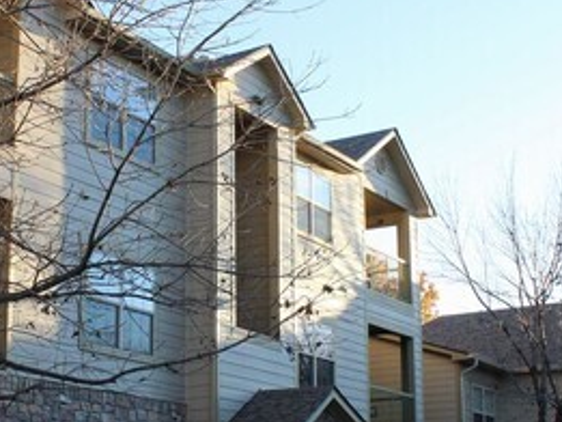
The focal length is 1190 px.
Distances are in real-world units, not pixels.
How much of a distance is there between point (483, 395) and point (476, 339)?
104 inches

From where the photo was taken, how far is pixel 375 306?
26450 millimetres

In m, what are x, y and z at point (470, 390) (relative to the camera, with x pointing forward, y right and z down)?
(32.59, 5.16, 4.92)

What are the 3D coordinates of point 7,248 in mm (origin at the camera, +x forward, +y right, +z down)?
(15497, -3622, 494)

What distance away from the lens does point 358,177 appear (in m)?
26.3

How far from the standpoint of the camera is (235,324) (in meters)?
22.0

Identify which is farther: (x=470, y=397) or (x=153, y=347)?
(x=470, y=397)

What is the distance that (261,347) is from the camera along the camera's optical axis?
22228 mm

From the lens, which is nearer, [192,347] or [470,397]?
[192,347]

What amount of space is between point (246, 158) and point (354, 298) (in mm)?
4025

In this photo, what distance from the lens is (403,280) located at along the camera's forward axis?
92.8 feet

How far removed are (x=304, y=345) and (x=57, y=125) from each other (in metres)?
7.48

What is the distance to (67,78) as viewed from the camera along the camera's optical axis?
1133 centimetres

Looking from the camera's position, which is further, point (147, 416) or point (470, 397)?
point (470, 397)

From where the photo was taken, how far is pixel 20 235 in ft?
45.0

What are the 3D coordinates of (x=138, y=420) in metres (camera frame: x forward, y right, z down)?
(19.30, -2.34, 3.46)

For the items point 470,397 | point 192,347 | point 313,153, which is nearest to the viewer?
point 192,347

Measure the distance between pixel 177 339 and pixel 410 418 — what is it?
7.94 meters

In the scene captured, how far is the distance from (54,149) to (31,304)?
2.48 metres

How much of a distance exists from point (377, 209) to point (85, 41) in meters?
16.3

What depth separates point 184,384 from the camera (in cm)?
2069

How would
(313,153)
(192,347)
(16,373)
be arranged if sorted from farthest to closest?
(313,153)
(192,347)
(16,373)

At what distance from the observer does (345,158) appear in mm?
25481
